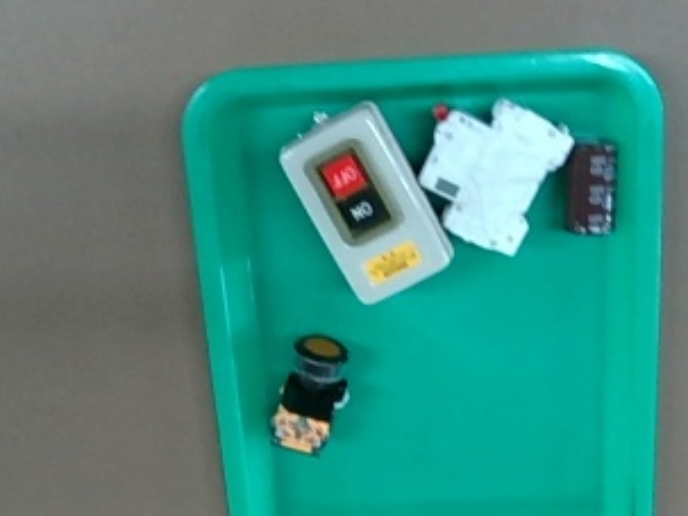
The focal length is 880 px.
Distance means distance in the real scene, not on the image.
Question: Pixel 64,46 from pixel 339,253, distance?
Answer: 200 mm.

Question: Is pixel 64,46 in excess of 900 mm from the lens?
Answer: No.

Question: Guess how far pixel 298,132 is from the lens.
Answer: 511 mm.

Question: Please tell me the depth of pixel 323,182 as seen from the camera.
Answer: 469 mm.

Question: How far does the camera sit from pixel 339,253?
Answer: 479 mm.

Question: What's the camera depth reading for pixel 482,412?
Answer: 551 mm.

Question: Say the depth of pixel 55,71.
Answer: 519 mm.

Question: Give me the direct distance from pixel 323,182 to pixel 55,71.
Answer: 177 mm.

